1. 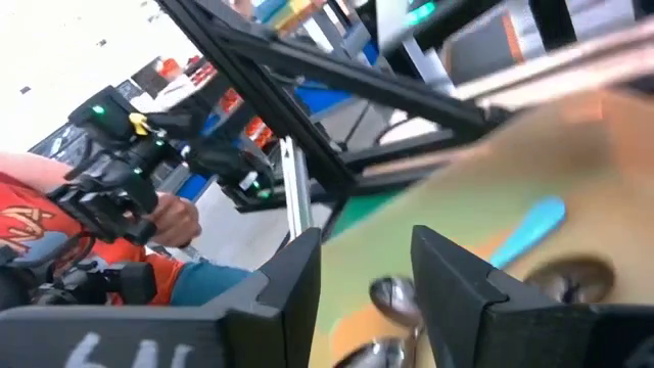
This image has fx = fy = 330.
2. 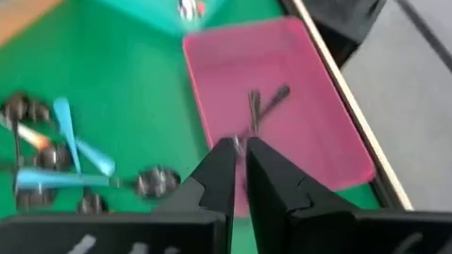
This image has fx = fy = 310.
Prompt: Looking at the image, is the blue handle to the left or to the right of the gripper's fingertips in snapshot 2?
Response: Left

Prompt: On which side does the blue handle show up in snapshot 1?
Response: Right

